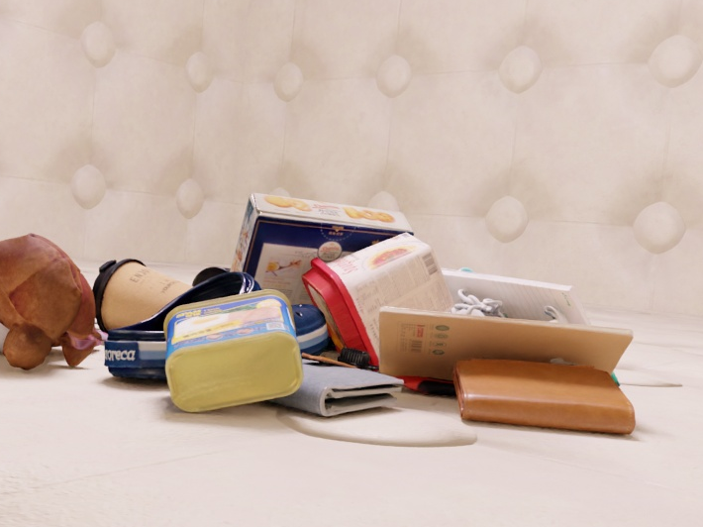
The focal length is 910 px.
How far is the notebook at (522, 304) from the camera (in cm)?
100.4
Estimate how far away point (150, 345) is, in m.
0.791
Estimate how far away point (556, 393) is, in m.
0.725
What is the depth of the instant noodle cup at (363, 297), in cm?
94.7
